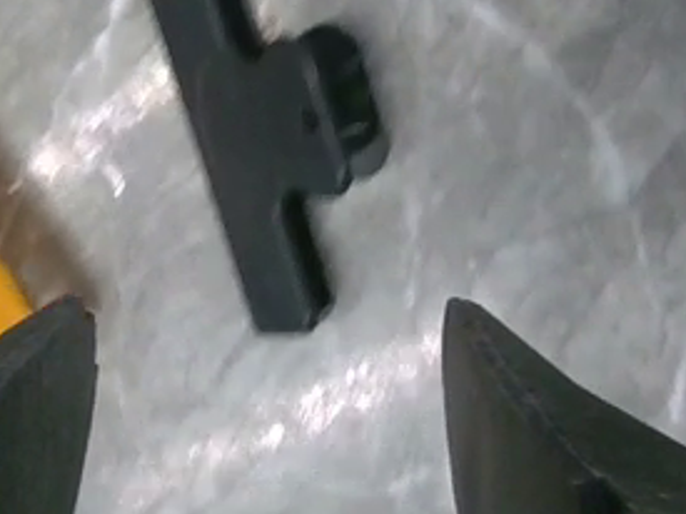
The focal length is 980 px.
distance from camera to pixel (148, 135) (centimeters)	24
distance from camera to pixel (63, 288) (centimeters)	26
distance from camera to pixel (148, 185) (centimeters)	24
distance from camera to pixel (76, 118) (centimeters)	24
